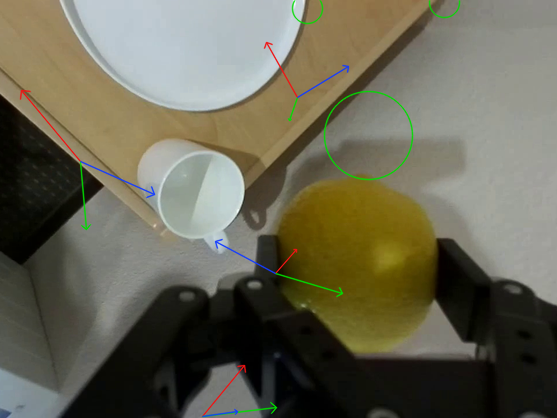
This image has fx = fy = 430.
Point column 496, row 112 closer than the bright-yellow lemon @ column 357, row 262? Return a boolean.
false
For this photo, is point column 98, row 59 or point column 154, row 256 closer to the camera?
point column 98, row 59
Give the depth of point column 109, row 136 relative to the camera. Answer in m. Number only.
0.45
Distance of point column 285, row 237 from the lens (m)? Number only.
0.15
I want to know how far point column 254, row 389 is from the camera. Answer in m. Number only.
0.11
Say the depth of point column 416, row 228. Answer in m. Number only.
0.15
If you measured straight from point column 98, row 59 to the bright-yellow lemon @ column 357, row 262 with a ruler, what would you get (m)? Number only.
0.36
